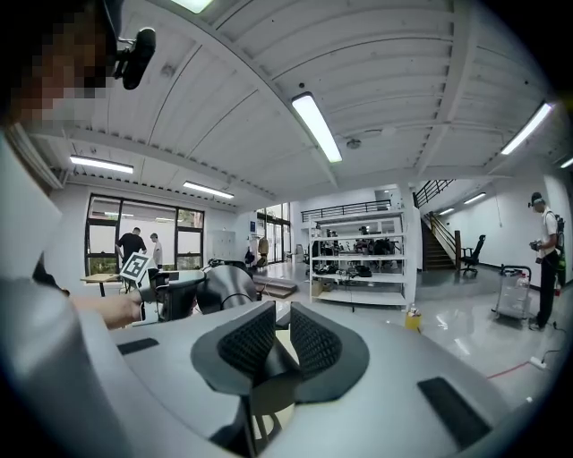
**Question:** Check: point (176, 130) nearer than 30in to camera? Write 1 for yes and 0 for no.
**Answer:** 0

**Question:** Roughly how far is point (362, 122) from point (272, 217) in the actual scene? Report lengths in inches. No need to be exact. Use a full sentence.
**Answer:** A straight line from point (362, 122) to point (272, 217) would be 210in long.

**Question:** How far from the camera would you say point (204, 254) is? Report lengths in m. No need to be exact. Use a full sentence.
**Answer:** Point (204, 254) has a depth from the camera of 4.48m.

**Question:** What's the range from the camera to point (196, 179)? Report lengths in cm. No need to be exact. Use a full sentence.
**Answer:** Point (196, 179) has a depth from the camera of 288cm.

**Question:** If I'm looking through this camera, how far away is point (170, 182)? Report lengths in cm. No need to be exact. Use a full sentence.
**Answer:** From the lens, point (170, 182) is about 280cm away.

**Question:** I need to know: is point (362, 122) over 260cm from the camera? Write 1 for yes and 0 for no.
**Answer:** 0

